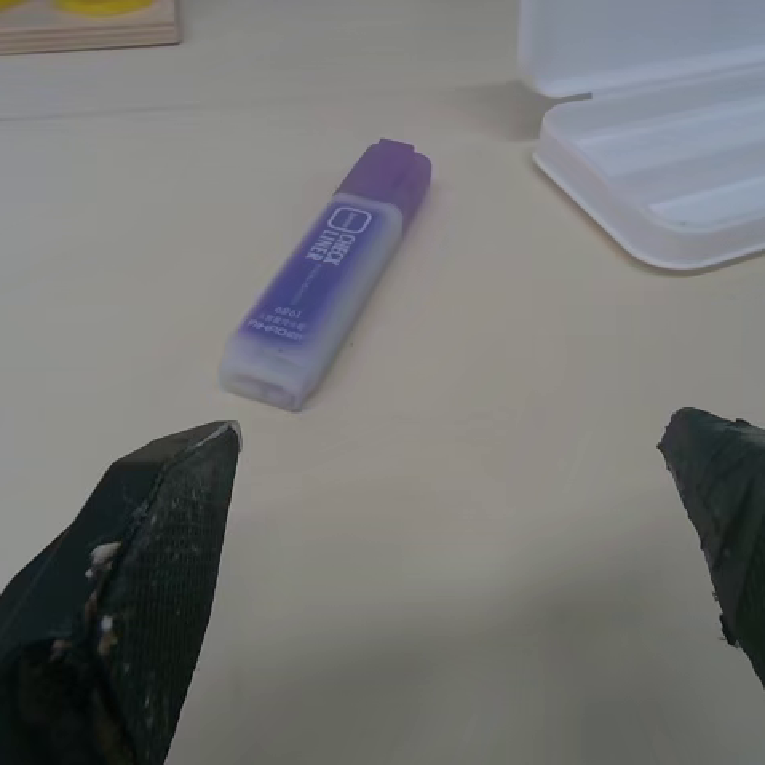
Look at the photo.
<question>For this image, determine the depth of the purple marker seen at <326, 270>. Answer in millimeters. Answer in JSON.</question>
<answer>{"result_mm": 177}</answer>
<question>What width must the gripper clear to close on the purple marker seen at <326, 270>? Answer in millimeters. Answer in JSON.</question>
<answer>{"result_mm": 25}</answer>
